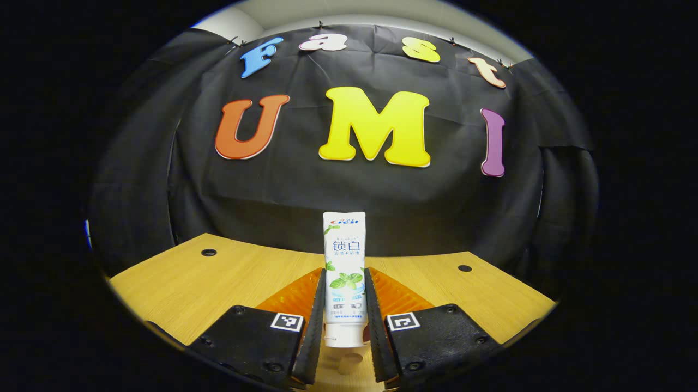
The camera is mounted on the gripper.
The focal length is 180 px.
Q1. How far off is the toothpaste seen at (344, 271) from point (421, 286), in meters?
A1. 0.356 m

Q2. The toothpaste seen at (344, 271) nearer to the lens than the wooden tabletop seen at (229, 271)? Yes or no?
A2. yes

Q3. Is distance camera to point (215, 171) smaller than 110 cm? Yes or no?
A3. yes

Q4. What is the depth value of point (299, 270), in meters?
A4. 0.414 m

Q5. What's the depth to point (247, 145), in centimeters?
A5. 49.3 cm

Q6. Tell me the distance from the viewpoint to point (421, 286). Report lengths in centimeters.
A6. 36.0 cm

